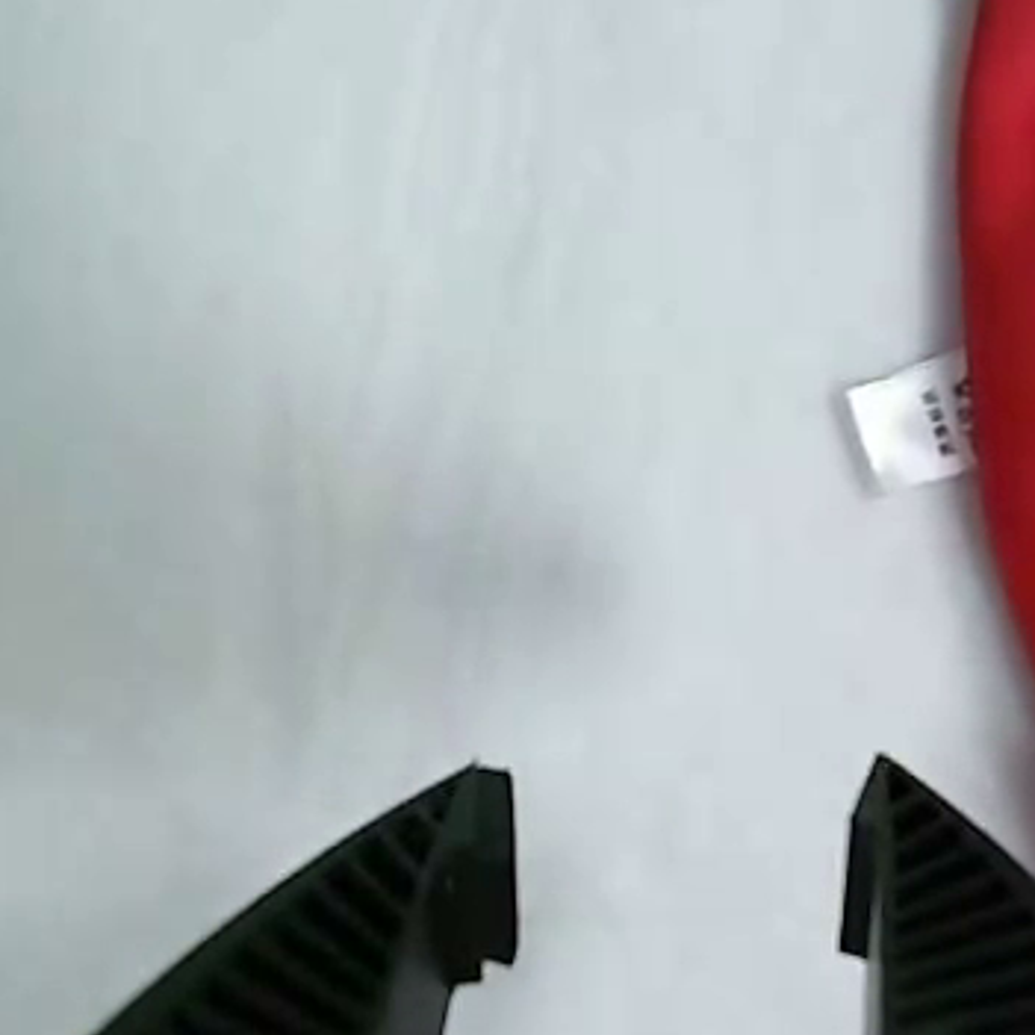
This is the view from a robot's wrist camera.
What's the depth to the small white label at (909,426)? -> 0.178 m
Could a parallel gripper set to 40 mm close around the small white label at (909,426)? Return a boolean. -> true
